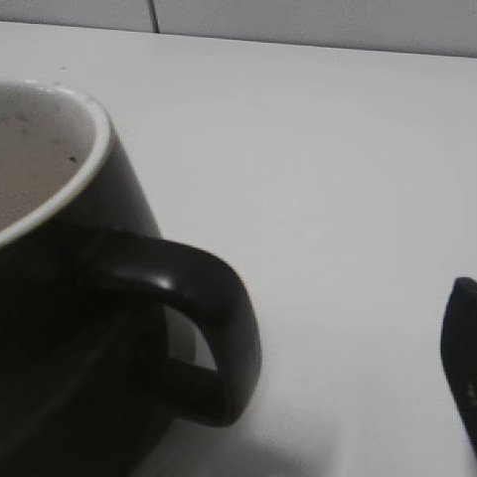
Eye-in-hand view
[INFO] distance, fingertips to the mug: 5.3 cm.
